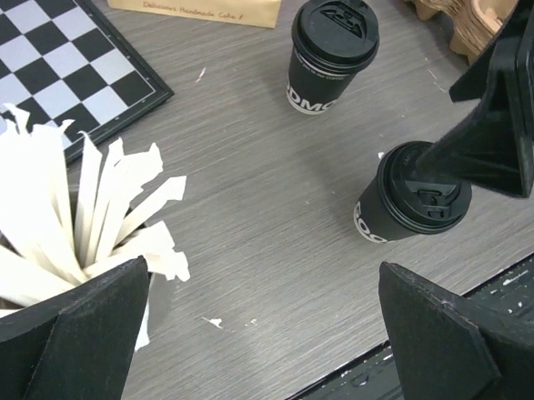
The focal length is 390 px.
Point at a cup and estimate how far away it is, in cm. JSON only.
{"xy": [335, 31], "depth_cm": 38.1}
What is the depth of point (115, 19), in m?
0.480
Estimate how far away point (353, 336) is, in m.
0.420
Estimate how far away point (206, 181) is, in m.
0.443
